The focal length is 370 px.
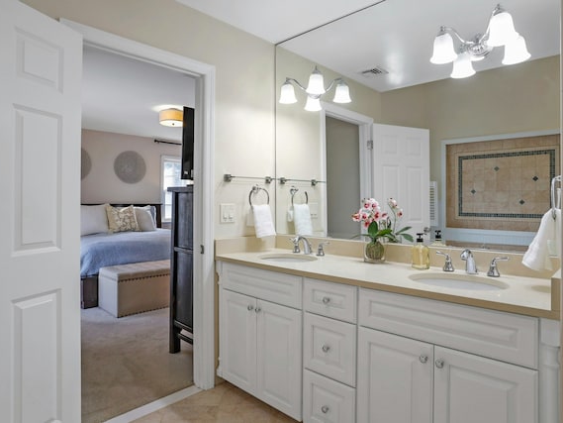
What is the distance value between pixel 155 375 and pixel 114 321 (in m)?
1.41

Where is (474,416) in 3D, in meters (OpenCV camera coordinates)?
(0.67, 0.71, 1.24)

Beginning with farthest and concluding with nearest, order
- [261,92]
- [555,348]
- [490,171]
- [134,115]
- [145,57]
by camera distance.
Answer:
[134,115] → [261,92] → [145,57] → [490,171] → [555,348]

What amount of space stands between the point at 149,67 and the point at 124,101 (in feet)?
4.41

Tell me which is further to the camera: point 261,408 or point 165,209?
point 165,209

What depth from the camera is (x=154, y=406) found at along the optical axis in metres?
2.12

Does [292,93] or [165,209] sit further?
[165,209]

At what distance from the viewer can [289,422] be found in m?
1.90

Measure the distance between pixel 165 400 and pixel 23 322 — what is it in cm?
101

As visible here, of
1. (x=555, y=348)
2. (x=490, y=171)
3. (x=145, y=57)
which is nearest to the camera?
(x=555, y=348)

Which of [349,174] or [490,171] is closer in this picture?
[490,171]

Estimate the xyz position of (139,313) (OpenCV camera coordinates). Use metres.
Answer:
(-1.49, 1.07, 3.91)

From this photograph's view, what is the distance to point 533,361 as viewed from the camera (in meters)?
1.12

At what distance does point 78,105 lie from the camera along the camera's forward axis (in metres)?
1.70

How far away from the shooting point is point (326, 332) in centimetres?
169

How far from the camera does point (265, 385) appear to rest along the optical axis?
1979 mm

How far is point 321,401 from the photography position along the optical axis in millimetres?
1716

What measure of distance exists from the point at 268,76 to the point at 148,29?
90cm

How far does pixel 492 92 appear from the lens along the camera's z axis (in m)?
1.71

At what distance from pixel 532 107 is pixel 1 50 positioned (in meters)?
2.17

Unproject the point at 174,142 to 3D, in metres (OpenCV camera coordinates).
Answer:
(-2.09, -1.36, 7.29)

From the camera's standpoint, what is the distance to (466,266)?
5.46 ft

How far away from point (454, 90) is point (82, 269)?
401 cm
